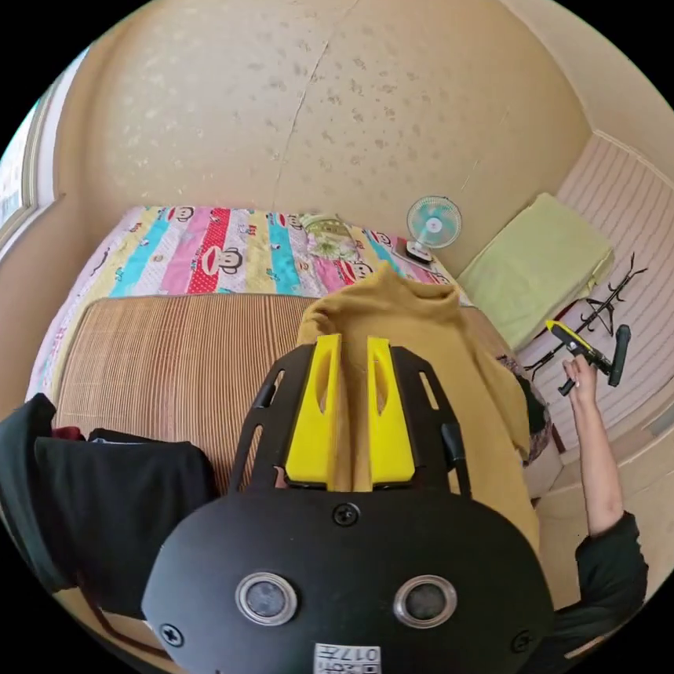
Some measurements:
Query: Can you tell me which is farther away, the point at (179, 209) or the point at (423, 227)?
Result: the point at (423, 227)
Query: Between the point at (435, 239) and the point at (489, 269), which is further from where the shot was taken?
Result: the point at (489, 269)
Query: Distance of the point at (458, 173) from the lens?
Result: around 1.22 m
